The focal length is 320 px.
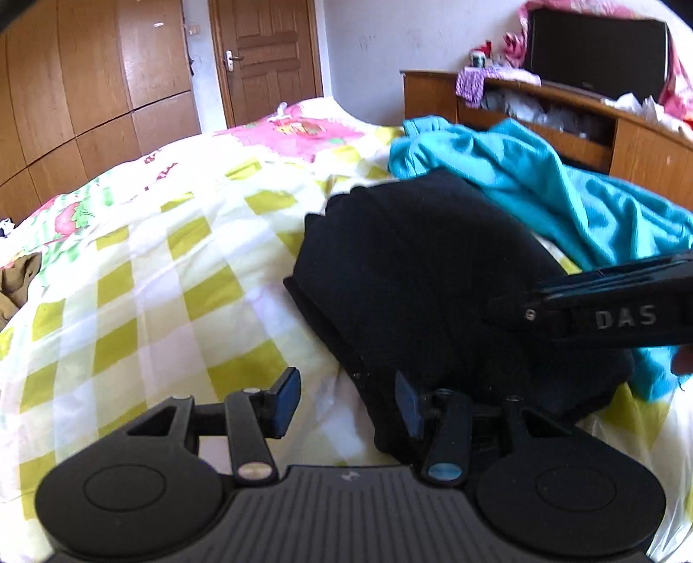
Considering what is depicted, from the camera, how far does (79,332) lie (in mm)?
259

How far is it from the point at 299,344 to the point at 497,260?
5.82 inches

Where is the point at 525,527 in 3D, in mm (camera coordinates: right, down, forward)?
(31, 40, 41)

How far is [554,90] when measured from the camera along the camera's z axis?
25.76 inches

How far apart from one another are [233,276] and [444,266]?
19.2 centimetres

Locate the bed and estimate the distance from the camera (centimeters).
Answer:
(143, 269), 32.0 centimeters

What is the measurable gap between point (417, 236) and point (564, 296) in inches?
4.81

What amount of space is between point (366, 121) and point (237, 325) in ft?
8.361

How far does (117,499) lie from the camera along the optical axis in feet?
0.140

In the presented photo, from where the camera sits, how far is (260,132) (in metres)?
0.732

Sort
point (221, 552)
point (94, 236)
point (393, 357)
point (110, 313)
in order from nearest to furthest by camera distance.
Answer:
point (221, 552) < point (393, 357) < point (110, 313) < point (94, 236)

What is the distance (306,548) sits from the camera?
4.1cm

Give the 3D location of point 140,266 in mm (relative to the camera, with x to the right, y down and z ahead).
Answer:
(-247, -42, 324)

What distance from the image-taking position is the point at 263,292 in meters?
0.268

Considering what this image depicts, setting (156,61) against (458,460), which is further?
(156,61)

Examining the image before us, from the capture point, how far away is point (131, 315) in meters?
0.272

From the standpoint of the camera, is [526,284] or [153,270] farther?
[153,270]

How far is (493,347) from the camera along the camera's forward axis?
157mm
